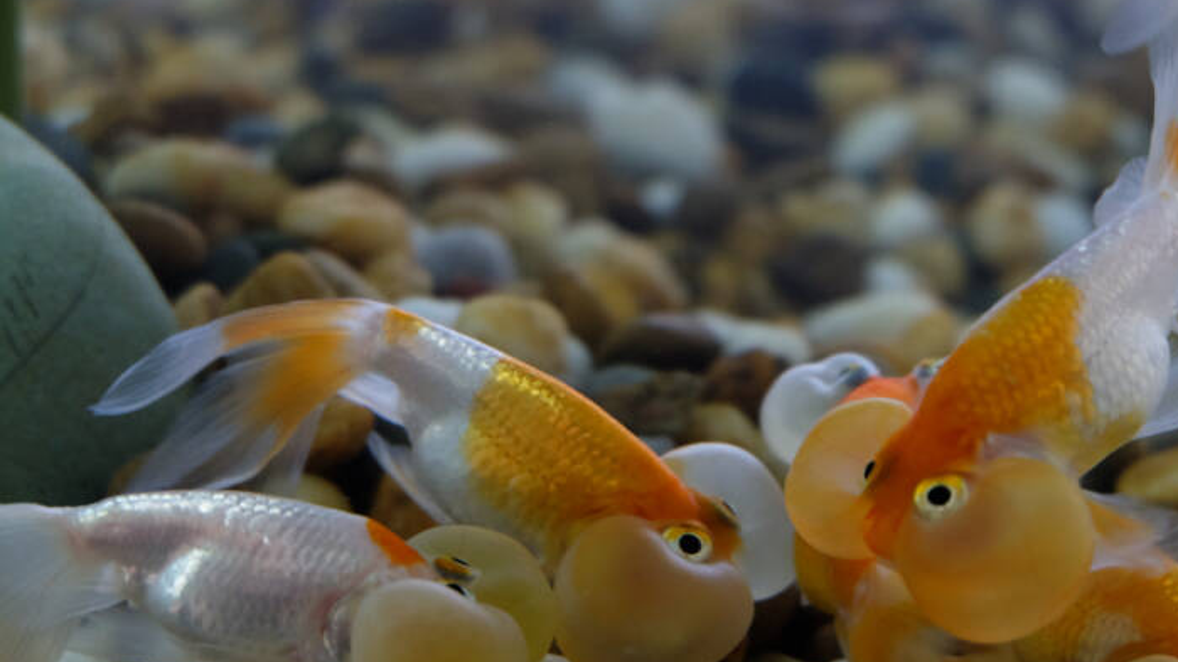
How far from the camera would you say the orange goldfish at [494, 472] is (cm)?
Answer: 27.3 centimeters
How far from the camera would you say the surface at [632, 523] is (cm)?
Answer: 26.1 centimeters
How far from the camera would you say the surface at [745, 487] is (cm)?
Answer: 28.6 centimeters
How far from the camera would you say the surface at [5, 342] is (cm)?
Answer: 30.7 centimeters
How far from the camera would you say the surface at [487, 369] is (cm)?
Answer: 27.6 centimeters
